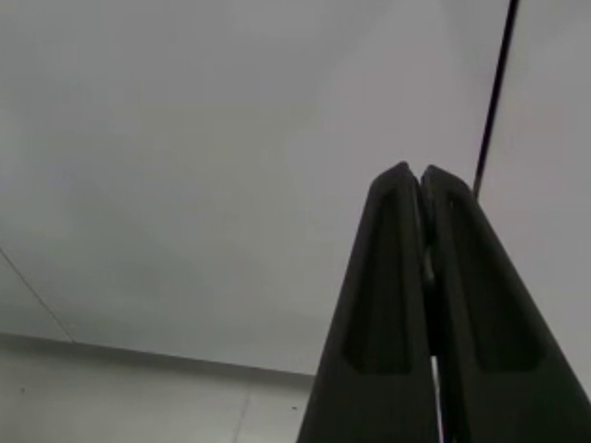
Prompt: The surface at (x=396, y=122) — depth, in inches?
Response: 12 in

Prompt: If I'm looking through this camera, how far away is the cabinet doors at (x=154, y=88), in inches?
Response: 13 in

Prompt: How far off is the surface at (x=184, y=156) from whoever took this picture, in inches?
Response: 15 in

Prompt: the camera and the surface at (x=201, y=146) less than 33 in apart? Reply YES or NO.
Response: YES

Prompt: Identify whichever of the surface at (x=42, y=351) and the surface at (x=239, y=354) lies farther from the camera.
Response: the surface at (x=42, y=351)

